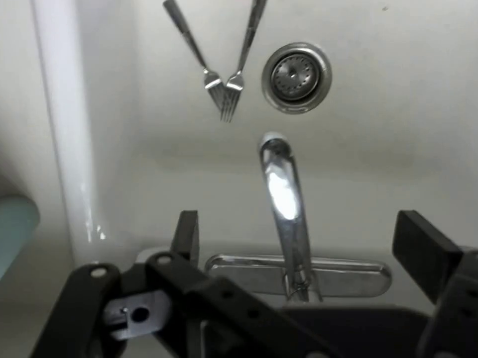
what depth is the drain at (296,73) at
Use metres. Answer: Maybe 0.604m.
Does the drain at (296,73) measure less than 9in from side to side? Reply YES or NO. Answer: YES
